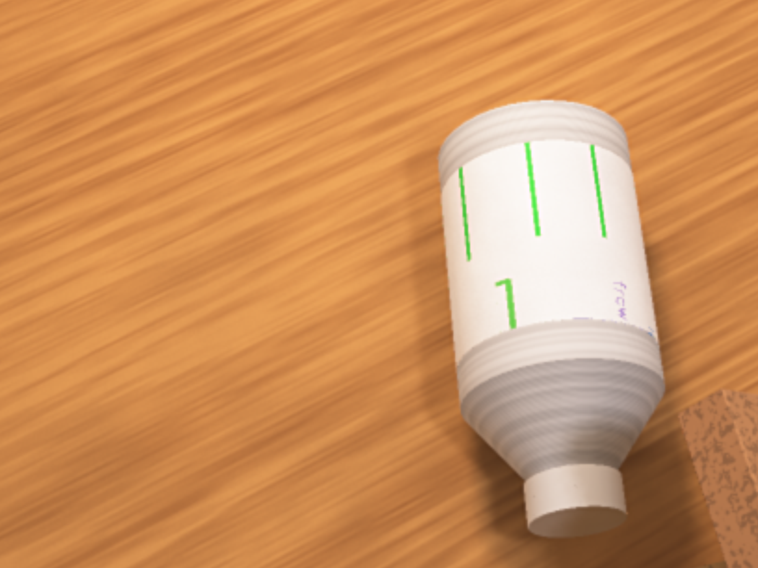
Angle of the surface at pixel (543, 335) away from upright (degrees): 80 deg
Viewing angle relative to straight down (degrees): 27 deg
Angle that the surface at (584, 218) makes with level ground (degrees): 21 deg
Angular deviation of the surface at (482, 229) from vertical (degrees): 51 deg
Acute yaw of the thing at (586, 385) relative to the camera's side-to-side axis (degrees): 87 deg
